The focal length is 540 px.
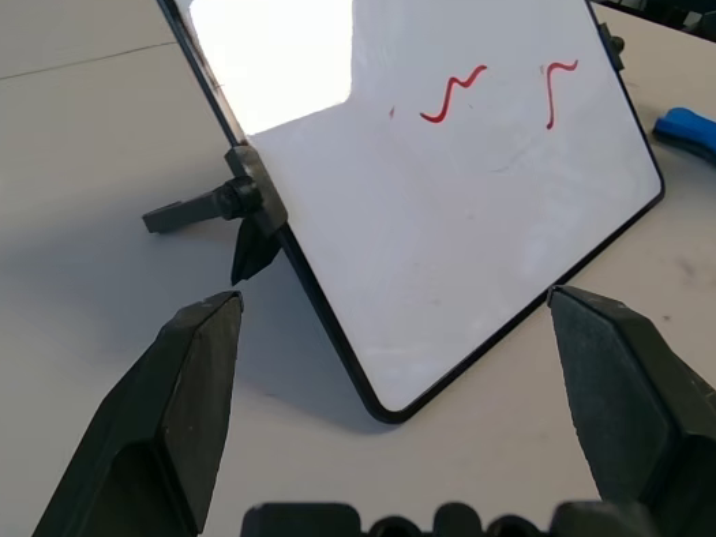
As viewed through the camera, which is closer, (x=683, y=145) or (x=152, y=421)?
(x=152, y=421)

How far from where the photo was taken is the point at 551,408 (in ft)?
0.50

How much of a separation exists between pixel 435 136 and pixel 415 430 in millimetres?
85

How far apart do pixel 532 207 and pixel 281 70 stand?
94 mm

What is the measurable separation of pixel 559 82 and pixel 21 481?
0.689ft

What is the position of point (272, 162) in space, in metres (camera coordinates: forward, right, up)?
(0.131, -0.021, 0.025)

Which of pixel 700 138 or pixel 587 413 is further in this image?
pixel 700 138

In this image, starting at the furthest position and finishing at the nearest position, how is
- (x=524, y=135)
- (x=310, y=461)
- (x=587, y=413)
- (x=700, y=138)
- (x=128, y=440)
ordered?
(x=700, y=138), (x=524, y=135), (x=310, y=461), (x=587, y=413), (x=128, y=440)

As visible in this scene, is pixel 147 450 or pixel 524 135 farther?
pixel 524 135

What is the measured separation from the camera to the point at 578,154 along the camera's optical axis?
20.1 centimetres

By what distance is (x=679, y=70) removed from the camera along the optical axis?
346mm

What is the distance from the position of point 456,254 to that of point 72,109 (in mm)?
196

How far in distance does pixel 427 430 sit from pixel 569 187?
0.11m

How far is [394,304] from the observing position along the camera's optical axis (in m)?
0.14

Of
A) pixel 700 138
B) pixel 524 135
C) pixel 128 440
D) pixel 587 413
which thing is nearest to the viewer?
pixel 128 440

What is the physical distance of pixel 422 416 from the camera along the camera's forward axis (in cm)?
14.5

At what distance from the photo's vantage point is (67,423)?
0.14 metres

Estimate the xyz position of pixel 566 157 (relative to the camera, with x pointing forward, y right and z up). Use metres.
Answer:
(0.197, 0.075, 0.040)

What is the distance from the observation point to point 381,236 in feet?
0.48

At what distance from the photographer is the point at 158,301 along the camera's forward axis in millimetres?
169

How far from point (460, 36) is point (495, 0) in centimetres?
2.6

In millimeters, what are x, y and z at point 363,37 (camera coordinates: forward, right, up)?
(154, 1, 65)

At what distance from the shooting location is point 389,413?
0.14 m
